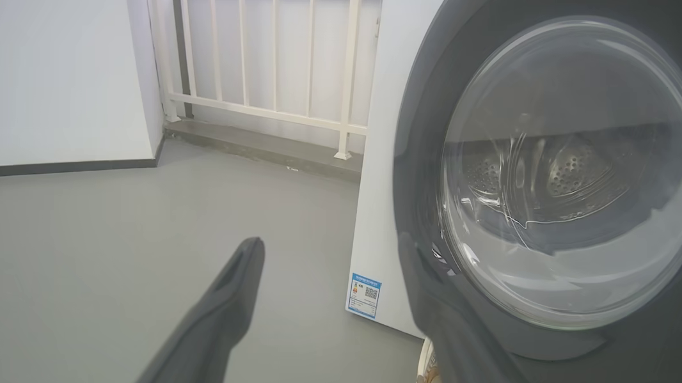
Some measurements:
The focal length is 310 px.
farther of the door at <424, 156> and the white railing at <276, 60> = white railing
pixel <50, 89> depth value (m) = 1.22
pixel <13, 131> depth estimate (m) = 1.23
